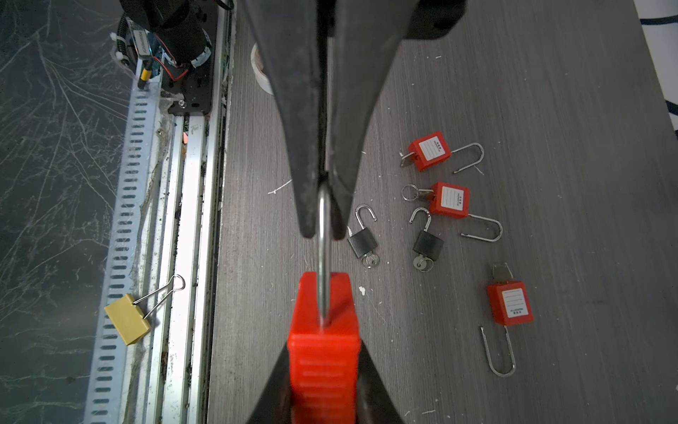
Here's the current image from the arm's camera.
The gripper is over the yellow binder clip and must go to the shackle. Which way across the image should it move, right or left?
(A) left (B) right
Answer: B
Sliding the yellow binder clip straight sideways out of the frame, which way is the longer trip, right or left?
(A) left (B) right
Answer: B
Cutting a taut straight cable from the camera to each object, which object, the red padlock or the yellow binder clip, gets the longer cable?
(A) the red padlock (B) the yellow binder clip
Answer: B
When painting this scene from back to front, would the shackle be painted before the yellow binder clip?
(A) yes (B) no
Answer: B
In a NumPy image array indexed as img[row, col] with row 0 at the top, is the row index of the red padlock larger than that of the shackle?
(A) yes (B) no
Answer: A
